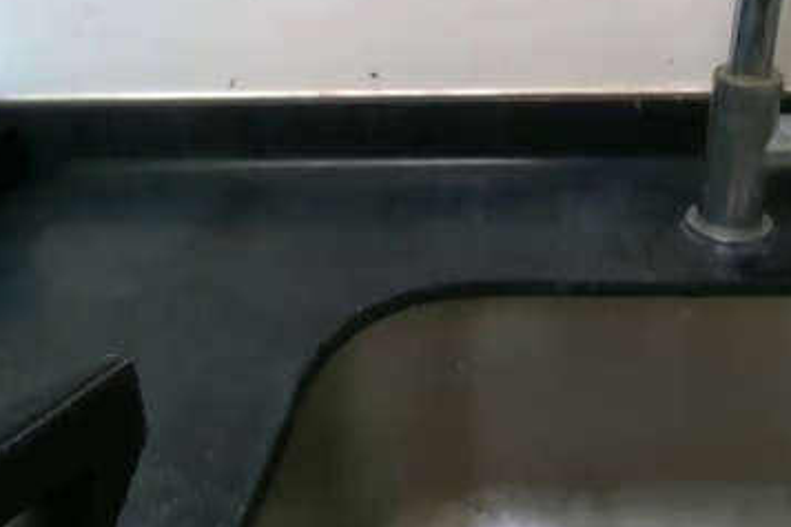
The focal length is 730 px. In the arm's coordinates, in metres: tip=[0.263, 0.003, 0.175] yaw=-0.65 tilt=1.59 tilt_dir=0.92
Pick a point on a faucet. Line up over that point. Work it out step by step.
Faucet: pixel (758, 140)
Spot straight below the gripper: below the image
Gap right in the image ~ 0.139 m
Gap up in the image ~ 0.302 m
Image right, in the arm's axes = (cos(yaw), sin(yaw)) = (cos(-0.65), sin(-0.65)) = (0.796, -0.605)
Image up, in the arm's axes = (-sin(yaw), cos(yaw)) = (0.605, 0.796)
Move = gap right * image right + gap up * image up = 0.139 * (0.796, -0.605) + 0.302 * (0.605, 0.796) = (0.293, 0.156) m
Target = tip + move = (0.263, 0.003) + (0.293, 0.156) = (0.556, 0.159) m
Length of the move = sqrt(0.293**2 + 0.156**2) = 0.332 m
Lined up already (within 0.02 m)? 0.332 >= 0.02, so no
